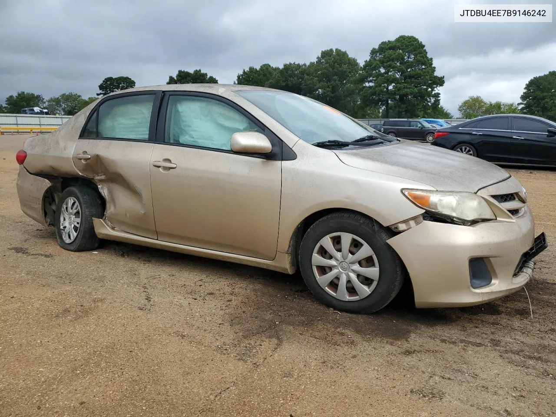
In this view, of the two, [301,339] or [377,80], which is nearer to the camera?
[301,339]

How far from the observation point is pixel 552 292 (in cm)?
386

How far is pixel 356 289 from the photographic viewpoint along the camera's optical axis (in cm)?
331

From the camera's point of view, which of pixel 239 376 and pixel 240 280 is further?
pixel 240 280

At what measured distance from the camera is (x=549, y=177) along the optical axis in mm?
10570

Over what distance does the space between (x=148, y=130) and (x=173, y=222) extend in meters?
0.85

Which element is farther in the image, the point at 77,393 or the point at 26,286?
the point at 26,286

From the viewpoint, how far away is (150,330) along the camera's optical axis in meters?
3.13

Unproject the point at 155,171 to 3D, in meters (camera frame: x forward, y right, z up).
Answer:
(4.11, -1.00, 0.30)

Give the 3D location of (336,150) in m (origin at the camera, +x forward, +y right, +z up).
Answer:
(3.53, 0.41, 0.40)

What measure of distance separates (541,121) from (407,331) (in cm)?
1048

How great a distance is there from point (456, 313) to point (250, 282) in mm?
1577

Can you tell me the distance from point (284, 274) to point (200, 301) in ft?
3.04

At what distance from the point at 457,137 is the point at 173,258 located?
9806 millimetres

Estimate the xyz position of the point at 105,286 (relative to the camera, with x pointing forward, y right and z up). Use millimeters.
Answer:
(3910, -1343, -610)

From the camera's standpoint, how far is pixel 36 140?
16.9 ft

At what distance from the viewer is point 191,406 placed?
7.66 ft

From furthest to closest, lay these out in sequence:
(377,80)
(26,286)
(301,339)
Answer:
1. (377,80)
2. (26,286)
3. (301,339)

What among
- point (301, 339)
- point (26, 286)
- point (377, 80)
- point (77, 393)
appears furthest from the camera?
point (377, 80)

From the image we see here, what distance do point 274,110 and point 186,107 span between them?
782mm

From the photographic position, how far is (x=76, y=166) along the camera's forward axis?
4664 mm

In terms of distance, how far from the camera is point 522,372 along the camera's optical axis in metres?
2.65

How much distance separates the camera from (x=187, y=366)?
2.69 meters
